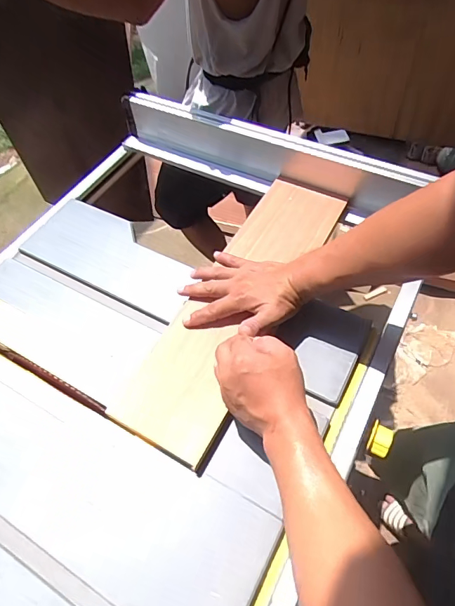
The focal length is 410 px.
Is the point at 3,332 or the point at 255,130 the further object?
the point at 255,130

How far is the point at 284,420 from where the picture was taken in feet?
1.315

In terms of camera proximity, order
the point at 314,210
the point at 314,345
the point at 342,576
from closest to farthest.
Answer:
the point at 342,576 < the point at 314,345 < the point at 314,210

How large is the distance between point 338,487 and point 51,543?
318 mm

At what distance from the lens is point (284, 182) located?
0.721m

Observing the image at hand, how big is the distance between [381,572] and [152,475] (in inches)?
10.61

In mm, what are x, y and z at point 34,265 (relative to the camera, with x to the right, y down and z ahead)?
(-318, -62, 674)

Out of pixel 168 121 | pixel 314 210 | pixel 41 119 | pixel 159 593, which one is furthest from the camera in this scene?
pixel 41 119

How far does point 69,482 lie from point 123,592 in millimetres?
131

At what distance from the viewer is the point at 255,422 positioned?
425mm

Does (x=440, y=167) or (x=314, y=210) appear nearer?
(x=314, y=210)

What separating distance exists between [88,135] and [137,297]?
0.886 metres

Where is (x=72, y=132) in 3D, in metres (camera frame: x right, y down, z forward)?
(-0.482, -0.533, 1.276)

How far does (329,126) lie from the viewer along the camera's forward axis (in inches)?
84.32

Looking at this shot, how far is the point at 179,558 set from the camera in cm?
43.1

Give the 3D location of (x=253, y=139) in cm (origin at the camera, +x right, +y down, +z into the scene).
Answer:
(4.6, -28.4, 70.9)

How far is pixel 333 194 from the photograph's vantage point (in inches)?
27.49

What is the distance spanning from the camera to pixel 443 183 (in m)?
0.363

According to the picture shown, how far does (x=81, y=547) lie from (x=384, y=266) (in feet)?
1.445

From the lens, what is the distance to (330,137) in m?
2.241

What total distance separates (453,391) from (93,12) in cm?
143.3

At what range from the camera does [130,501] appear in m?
0.464

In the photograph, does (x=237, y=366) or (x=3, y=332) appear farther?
(x=3, y=332)
